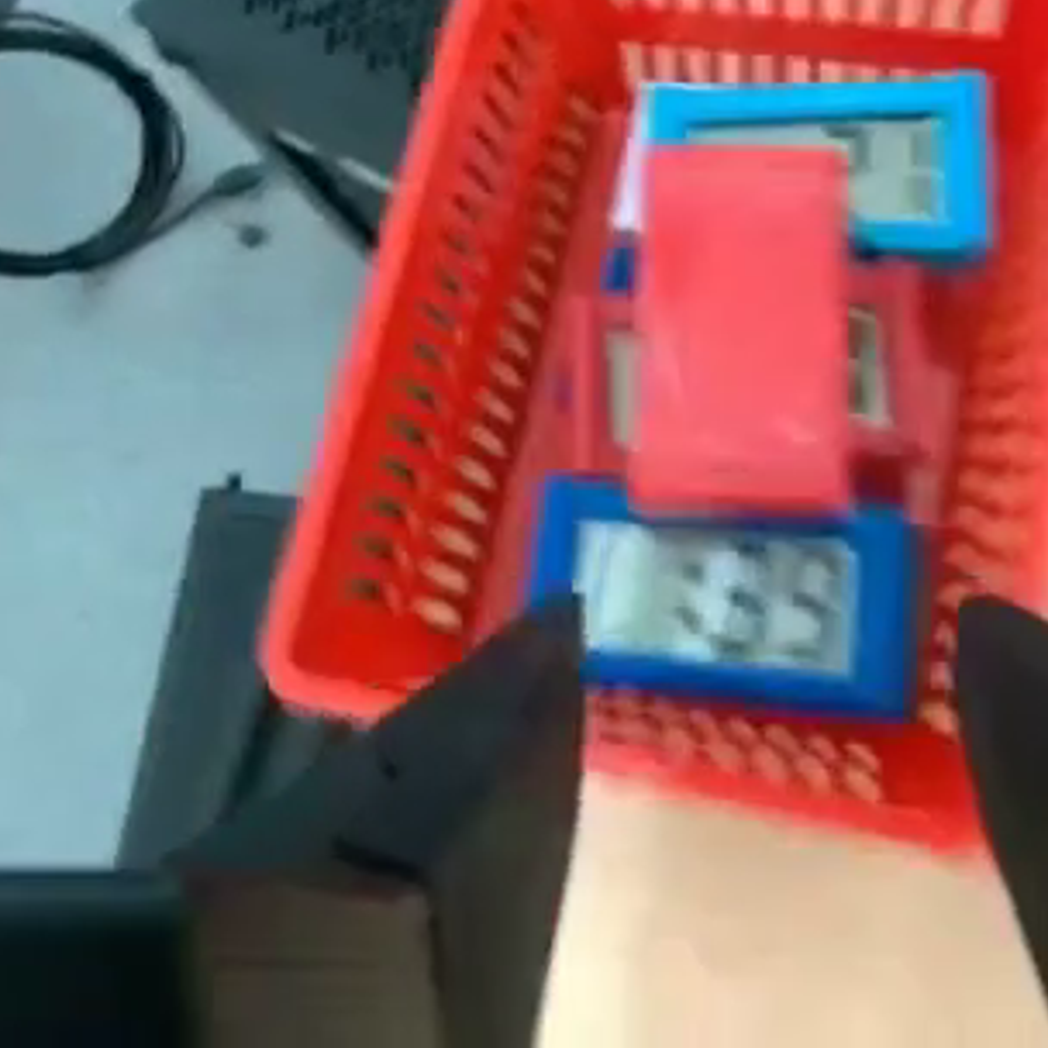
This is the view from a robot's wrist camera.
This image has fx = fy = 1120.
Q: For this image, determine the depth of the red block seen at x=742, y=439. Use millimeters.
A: 165 mm
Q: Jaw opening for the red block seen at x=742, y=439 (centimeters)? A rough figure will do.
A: 3 cm
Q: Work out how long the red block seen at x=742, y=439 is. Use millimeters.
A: 57 mm
